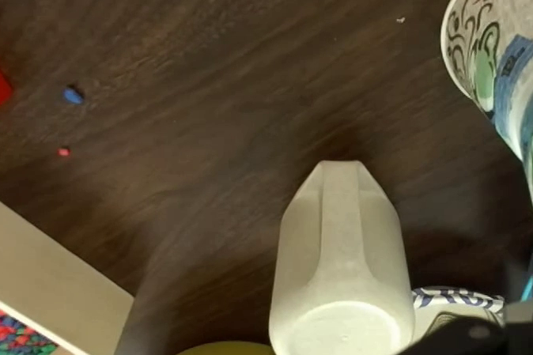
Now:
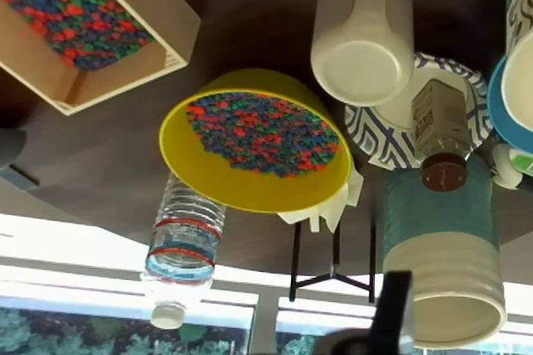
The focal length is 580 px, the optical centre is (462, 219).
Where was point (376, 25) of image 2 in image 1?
[353, 278]
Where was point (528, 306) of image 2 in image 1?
out of view
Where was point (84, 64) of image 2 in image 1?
out of view
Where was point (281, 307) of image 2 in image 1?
out of view
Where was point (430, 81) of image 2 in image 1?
[439, 315]
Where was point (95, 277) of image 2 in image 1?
out of view
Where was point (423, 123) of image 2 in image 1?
out of view
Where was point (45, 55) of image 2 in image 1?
out of view
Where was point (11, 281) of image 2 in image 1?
out of view
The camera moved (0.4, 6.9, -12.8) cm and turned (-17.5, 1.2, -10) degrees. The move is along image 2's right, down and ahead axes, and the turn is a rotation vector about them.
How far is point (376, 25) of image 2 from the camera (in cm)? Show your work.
In image 1: (353, 278)
Lens distortion: small
Corrected for the turn = (353, 278) rotated by (17.5, -1.2, 10) degrees = (345, 78)
Shift in y = 78 - 25 = 53 px
Pixels from centre = 78 - 219 = -141 px
Depth = (focal length · move down - pixels from centre · move ahead) / shift = (580 · 6.9 - (-141) · (-12.8)) / 53 = (4002 - 1804.8) / 53 = 2197.2 / 53 = 41.5 cm
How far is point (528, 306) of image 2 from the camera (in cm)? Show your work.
In image 1: out of view, so can't triangulate
Depth ≈ 143.3 cm
